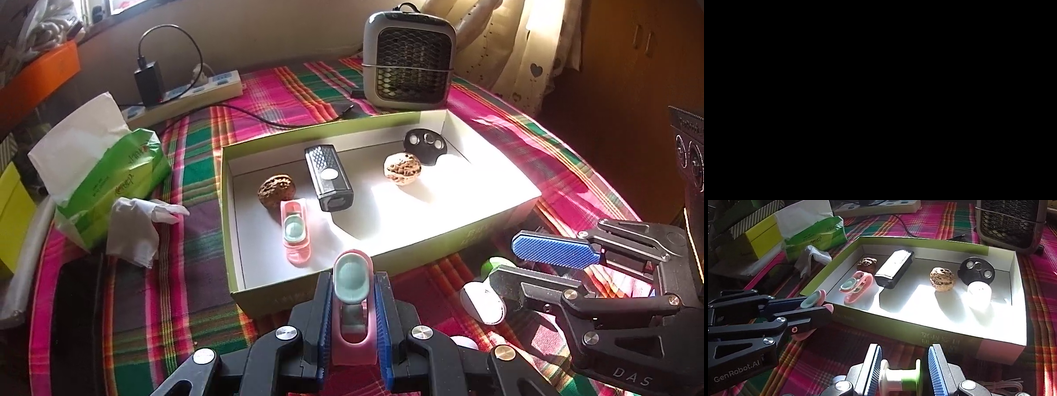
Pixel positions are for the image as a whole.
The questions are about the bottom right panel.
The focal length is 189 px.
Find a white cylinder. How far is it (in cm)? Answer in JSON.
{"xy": [979, 292], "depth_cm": 18.8}
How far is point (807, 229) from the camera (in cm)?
33.9
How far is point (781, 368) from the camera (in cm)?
17.3
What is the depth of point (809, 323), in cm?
13.4
